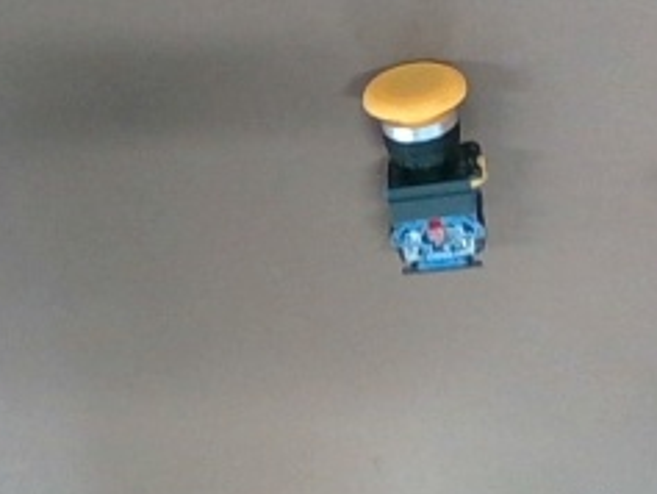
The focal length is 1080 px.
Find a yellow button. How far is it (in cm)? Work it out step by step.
Pixel: (411, 92)
Edge pixels: (364, 94), (464, 94)
Span in pixels = 464 - 364 = 100 px
Physical span ≈ 3.7 cm
Distance from the camera = focal length * physical span / span in pixels = 1080 * 3.7 / 100 = 40.0 cm
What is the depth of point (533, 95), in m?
0.409
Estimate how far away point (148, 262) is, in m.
0.462
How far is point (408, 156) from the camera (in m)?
0.397
